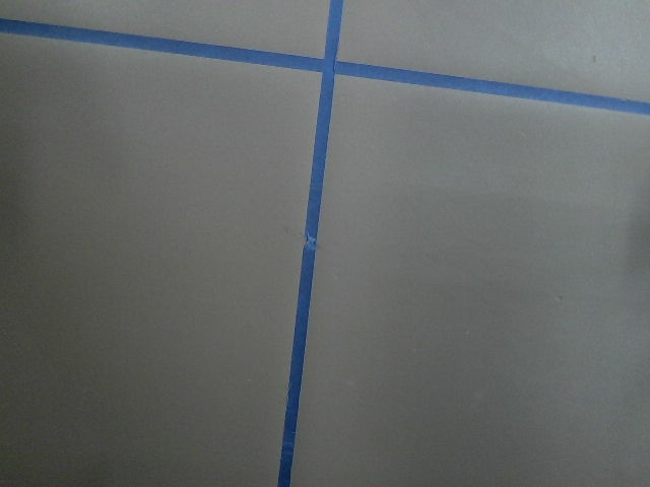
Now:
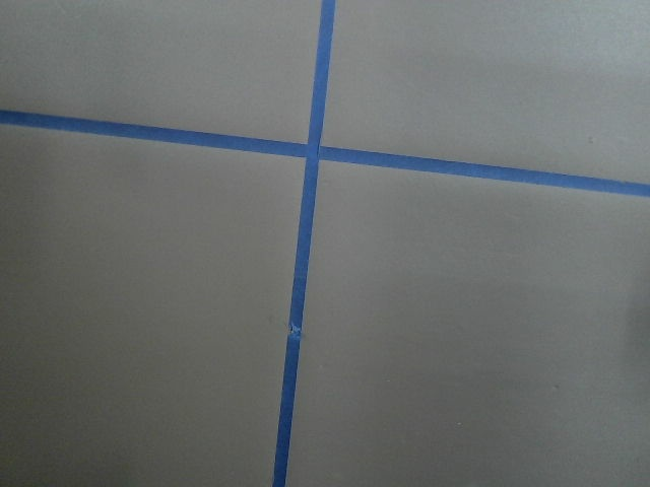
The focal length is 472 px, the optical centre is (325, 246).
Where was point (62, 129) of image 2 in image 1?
[86, 41]
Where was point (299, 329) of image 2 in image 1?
[314, 239]
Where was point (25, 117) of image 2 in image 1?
[51, 29]
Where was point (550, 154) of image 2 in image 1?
[556, 72]
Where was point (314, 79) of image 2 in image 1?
out of view
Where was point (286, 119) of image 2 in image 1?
[303, 34]
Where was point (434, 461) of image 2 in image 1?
[443, 369]
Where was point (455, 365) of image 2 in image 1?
[464, 276]
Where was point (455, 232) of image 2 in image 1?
[465, 147]
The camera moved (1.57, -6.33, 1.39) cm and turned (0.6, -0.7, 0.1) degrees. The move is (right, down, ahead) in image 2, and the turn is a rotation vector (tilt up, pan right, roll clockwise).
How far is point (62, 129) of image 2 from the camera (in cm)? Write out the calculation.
Same point in image 1: (86, 41)
Lens distortion: small
Without the rotation = (86, 41) rotated by (-0.6, 0.7, -0.1) degrees = (94, 48)
Disparity in y = 48 - 129 = -81 px
Pixels from centre = 48 - 246 = -198 px
Depth = (focal length * move down - pixels from centre * move ahead) / disparity = (472 * (-6.33) - (-198) * 1.39) / (-81) = (-2987.76 - (-275.22)) / (-81) = -2712.54 / (-81) = 33.5 cm
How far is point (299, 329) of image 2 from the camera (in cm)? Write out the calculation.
Same point in image 1: (314, 239)
Lens distortion: small
Without the rotation = (314, 239) rotated by (-0.6, 0.7, -0.1) degrees = (320, 244)
Disparity in y = 244 - 329 = -85 px
Pixels from centre = 244 - 246 = -2 px
Depth = (focal length * move down - pixels from centre * move ahead) / disparity = (472 * (-6.33) - (-2) * 1.39) / (-85) = (-2987.76 - (-2.78)) / (-85) = -2984.98 / (-85) = 35.1 cm
